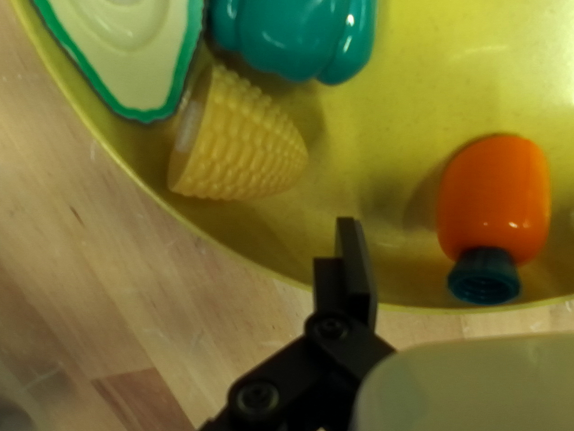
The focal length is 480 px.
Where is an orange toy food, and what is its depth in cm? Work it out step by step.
Position in the image: (496, 198)
Edge pixels: (493, 135), (493, 304)
Span in pixels = 304 - 135 = 169 px
Real span ≈ 5.4 cm
Distance from the camera = focal length · real span / span in pixels = 480 · 5.4 / 169 = 15.3 cm
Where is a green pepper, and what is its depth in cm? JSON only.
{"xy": [296, 30], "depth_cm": 11.9}
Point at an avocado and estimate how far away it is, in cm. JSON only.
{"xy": [128, 44], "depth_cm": 12.6}
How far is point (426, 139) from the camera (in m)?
0.158
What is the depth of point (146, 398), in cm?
23.6
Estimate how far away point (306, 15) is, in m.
0.117
